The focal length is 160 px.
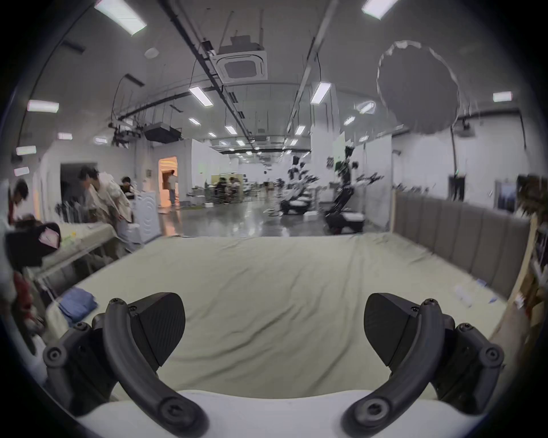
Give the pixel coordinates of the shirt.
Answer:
(77,302)

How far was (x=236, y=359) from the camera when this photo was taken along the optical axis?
0.903 ft

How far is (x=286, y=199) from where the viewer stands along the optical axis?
429.9cm

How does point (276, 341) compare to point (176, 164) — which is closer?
point (276, 341)

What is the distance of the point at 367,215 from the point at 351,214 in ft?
3.24

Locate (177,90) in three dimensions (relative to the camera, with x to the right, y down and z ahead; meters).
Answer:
(-3.621, -4.833, 4.098)

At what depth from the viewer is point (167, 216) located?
458.0 centimetres

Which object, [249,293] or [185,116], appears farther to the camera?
[185,116]

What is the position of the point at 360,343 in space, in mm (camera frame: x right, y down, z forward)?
(218, 312, 292)

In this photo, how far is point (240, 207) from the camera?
19.356ft

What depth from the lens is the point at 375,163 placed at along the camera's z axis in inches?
107.07

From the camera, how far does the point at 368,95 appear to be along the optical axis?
5.21 m

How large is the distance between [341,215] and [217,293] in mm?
2426

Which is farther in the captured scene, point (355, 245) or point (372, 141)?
point (372, 141)

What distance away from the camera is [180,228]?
3210 mm

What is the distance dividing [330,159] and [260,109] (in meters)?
4.64

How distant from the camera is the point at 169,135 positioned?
5.43 m

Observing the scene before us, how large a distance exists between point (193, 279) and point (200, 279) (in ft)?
0.12
